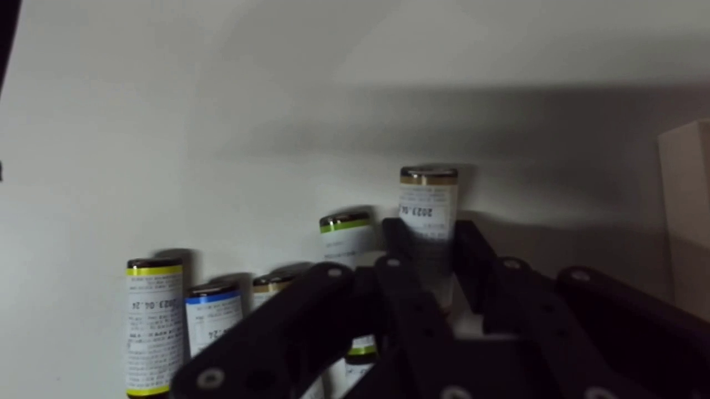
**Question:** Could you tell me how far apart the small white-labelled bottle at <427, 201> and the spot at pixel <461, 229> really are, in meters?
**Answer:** 0.017m.

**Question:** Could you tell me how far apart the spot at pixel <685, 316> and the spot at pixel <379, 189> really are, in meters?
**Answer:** 0.123m.

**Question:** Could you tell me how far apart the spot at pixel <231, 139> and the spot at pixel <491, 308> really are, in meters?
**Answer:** 0.147m.

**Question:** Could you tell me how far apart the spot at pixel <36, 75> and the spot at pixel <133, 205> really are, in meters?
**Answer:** 0.092m.

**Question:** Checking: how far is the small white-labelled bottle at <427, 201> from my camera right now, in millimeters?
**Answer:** 157mm.

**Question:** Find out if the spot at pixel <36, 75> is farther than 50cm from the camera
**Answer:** No.

